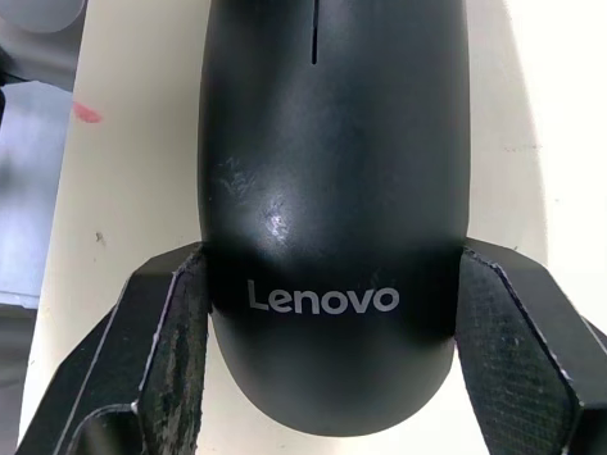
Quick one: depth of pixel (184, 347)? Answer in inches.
That's 3.0 in.
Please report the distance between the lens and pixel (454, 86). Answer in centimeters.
Maybe 10.1 cm.
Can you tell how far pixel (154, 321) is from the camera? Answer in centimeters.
6.7 cm or so.
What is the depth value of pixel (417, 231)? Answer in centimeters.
I'd estimate 8.7 cm.
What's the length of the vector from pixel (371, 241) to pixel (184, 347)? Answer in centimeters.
Roughly 3.4 cm.
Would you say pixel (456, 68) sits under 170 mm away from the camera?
Yes
